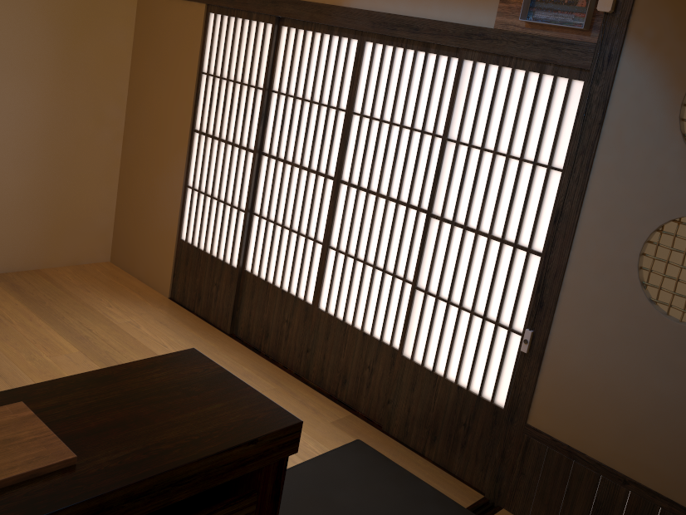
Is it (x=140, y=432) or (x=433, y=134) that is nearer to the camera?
(x=140, y=432)

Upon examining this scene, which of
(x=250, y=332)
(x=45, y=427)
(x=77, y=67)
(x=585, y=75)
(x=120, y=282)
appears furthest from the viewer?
(x=120, y=282)

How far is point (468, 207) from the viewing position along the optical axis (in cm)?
344

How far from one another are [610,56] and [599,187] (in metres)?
0.53

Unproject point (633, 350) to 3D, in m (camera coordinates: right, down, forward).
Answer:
(1.17, 0.37, 2.96)

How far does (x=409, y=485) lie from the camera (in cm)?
349

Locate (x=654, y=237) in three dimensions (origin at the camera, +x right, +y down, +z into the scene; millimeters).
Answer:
(1749, -114, 4089)

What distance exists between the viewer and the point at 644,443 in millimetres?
2966

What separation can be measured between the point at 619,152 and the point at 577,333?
30.6 inches

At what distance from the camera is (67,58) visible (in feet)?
16.1

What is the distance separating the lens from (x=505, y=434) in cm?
340

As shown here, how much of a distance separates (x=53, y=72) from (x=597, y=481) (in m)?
4.09

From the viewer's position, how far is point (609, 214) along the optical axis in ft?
9.72

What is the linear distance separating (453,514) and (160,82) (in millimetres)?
3367

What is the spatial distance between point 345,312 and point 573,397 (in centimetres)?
138

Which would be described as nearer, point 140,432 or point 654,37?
point 140,432

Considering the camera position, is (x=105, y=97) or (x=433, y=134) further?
(x=105, y=97)

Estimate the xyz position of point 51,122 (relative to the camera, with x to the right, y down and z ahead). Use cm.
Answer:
(-197, -91, 498)

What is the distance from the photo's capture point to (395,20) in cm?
359

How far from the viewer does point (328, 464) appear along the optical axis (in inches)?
139

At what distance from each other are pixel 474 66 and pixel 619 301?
1.23 m

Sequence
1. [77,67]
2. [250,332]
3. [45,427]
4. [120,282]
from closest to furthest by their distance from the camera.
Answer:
[45,427] < [250,332] < [77,67] < [120,282]

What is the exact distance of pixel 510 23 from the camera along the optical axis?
3.17m
